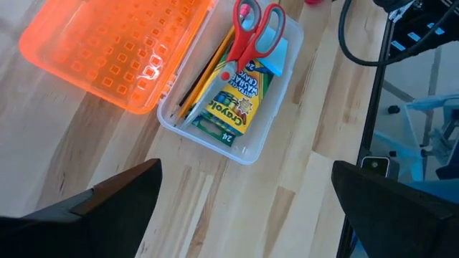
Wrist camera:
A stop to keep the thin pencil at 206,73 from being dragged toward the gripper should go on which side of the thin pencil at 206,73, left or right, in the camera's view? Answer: right
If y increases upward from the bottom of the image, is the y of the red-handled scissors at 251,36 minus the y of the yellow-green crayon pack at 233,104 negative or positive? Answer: positive
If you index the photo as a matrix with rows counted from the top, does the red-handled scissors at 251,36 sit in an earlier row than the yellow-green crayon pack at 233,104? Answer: yes
